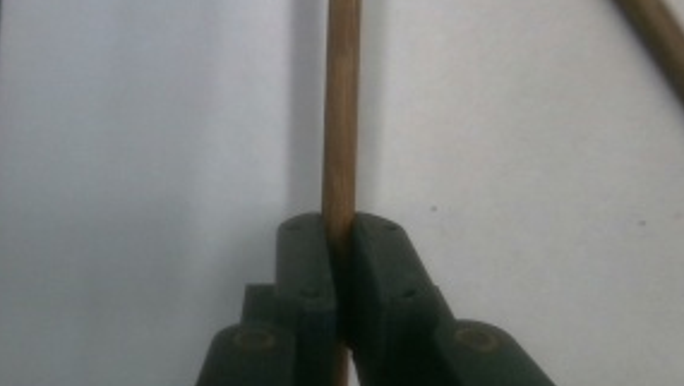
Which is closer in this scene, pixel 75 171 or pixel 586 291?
pixel 75 171

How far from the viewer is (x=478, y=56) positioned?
11.7cm

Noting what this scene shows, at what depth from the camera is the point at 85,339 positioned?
0.364 ft

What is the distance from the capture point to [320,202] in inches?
4.43

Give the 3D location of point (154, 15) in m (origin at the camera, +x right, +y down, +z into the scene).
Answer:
(-0.039, -0.037, 0.106)

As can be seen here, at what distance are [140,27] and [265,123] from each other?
3.2 centimetres

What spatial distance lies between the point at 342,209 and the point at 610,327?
2.94 inches

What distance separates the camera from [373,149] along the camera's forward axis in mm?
116

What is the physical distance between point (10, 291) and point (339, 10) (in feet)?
0.30

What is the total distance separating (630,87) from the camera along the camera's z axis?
123 millimetres

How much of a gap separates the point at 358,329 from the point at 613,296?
0.07 m

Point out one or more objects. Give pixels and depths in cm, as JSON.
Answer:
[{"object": "thin brown wooden chopstick", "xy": [339, 77], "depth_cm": 10.8}]

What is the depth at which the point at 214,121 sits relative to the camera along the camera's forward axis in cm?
11.0

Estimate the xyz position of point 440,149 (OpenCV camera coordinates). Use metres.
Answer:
(0.021, -0.009, 0.118)

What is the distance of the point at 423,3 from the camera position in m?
0.11

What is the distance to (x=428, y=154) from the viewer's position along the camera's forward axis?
11.8 cm

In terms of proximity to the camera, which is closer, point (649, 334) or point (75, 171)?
point (75, 171)
